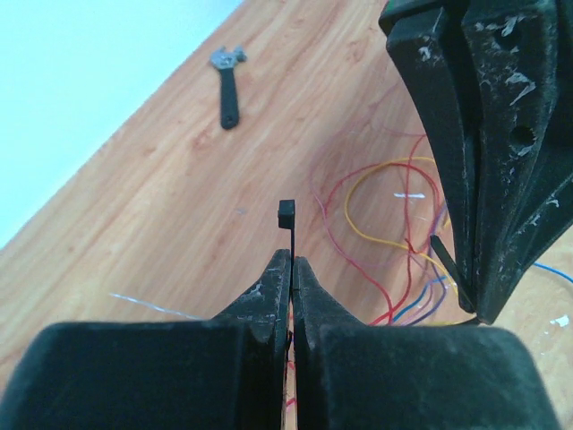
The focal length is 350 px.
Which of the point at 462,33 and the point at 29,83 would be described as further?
the point at 29,83

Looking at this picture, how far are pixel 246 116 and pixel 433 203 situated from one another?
0.25m

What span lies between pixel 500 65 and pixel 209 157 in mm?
349

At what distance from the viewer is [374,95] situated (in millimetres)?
407

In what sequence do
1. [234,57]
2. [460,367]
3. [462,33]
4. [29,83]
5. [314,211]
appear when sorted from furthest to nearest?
[234,57] > [29,83] > [314,211] > [462,33] > [460,367]

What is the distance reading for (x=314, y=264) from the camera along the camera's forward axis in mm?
298

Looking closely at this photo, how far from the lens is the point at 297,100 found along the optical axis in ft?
1.43

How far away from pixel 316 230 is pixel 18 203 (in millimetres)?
373

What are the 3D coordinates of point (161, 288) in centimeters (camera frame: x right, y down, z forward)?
(-12.0, 6.4, 32.0)

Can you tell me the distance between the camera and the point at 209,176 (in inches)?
15.44

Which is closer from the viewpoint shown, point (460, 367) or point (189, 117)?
point (460, 367)

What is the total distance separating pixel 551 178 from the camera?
0.440 feet

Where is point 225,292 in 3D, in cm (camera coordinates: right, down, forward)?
(-5.8, 6.4, 30.3)

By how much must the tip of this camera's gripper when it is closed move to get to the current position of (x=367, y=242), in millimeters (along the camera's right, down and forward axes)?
(65, 2, 150)

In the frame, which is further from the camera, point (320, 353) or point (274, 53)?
point (274, 53)

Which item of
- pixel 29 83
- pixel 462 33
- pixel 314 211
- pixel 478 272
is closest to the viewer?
pixel 462 33

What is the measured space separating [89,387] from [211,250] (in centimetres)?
30.7

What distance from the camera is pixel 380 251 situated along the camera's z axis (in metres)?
0.29

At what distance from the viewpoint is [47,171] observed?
0.45 metres

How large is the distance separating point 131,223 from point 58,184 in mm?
156

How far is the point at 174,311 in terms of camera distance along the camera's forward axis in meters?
0.30

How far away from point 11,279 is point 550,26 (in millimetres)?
477

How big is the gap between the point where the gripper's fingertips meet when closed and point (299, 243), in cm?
16.5

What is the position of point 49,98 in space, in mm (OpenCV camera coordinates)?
(-301, -148, 429)

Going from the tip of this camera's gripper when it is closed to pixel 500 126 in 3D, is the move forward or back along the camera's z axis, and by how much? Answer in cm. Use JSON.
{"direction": "back", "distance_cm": 3.6}

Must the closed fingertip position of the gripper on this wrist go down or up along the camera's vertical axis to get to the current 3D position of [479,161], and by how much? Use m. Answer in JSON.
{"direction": "up", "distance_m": 0.040}

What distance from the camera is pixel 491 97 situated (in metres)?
0.11
